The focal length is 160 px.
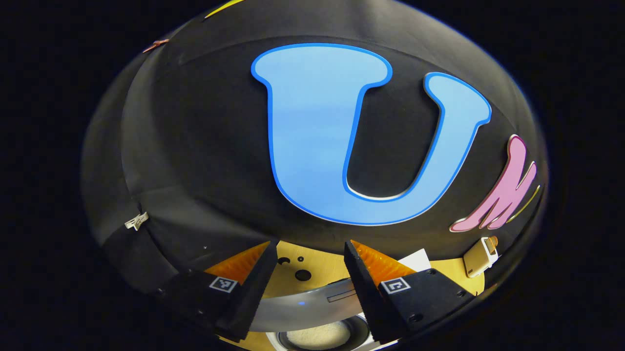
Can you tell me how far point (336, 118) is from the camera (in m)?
0.181

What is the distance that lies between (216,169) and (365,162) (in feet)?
0.957

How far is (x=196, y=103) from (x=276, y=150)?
19.9 centimetres

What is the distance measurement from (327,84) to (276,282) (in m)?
0.604

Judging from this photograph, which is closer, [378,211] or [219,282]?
[219,282]

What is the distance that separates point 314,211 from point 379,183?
130mm

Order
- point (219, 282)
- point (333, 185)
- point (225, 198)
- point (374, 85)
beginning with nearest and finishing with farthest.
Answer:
point (219, 282), point (374, 85), point (333, 185), point (225, 198)

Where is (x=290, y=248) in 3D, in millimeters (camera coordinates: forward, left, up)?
(541, 81, -291)

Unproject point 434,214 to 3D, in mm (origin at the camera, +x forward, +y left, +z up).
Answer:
(243, -253, -79)

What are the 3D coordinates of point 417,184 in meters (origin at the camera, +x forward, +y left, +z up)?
(0.208, -0.169, -0.005)

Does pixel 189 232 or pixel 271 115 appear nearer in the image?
pixel 271 115

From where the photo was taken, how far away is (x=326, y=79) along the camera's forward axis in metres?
0.151

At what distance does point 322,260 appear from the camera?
50.5 cm

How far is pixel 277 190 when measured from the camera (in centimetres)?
28.7

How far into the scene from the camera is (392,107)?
0.510 ft

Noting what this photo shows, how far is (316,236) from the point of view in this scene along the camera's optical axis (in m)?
0.382

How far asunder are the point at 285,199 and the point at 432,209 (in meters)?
0.296

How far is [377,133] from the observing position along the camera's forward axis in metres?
0.182

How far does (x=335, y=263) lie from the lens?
19.54 inches

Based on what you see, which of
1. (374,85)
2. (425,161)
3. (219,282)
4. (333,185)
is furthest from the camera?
(333,185)

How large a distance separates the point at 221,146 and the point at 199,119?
8.1 centimetres

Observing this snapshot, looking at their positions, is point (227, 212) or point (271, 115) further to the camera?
point (227, 212)

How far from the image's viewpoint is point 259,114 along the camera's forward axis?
0.198 meters
